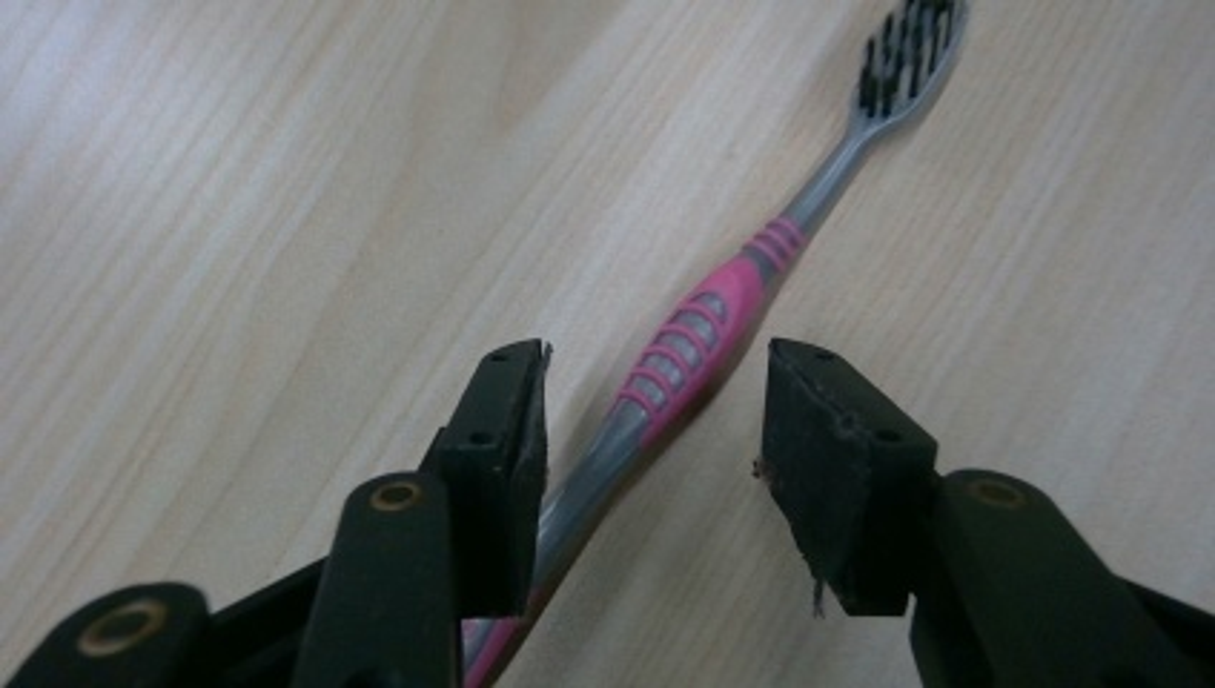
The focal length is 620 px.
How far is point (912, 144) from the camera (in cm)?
12.6
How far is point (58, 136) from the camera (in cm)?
15.4
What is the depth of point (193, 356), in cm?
13.8
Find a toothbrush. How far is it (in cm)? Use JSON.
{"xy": [697, 339], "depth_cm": 11.3}
